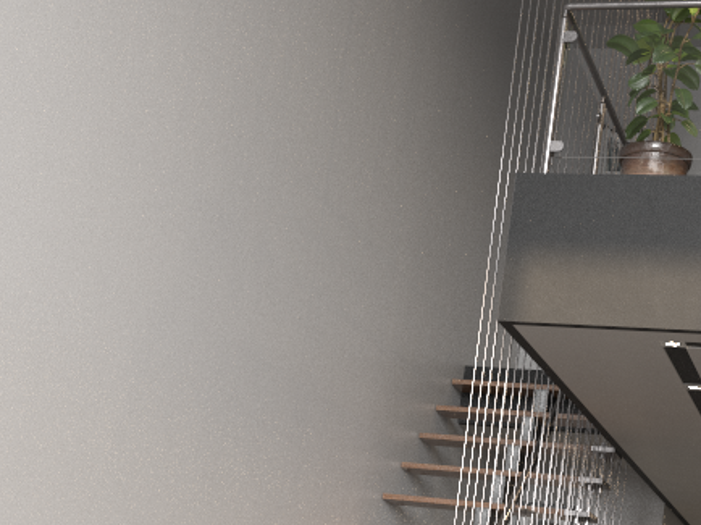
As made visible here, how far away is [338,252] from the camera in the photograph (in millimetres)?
7133

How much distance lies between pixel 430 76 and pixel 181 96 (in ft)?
9.55

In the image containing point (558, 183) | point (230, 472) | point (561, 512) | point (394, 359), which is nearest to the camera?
point (558, 183)

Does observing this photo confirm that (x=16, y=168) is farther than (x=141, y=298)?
No

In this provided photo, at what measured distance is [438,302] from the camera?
8597mm

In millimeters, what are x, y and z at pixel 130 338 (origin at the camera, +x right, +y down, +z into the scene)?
(-810, 283, 5306)

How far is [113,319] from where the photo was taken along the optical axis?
5204 millimetres

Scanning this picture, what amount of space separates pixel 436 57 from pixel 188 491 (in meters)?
3.60

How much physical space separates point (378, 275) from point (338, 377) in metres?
0.73

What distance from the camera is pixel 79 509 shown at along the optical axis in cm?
498

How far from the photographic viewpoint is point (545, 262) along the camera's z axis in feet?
18.3

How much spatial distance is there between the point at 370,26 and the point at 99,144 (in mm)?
2647

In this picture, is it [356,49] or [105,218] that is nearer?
[105,218]

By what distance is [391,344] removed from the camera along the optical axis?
7.87 metres

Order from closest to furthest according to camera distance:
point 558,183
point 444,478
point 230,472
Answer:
point 558,183 → point 230,472 → point 444,478

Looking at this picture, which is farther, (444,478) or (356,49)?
(444,478)

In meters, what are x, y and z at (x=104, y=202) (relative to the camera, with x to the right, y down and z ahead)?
(-0.86, -0.20, 5.15)

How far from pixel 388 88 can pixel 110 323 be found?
297 centimetres

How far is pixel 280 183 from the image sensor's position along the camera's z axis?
650 centimetres

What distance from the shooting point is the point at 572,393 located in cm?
663

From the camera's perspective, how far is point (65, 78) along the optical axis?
194 inches

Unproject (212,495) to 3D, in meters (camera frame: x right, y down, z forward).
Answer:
(-0.58, 0.97, 5.91)

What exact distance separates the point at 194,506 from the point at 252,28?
6.58 ft
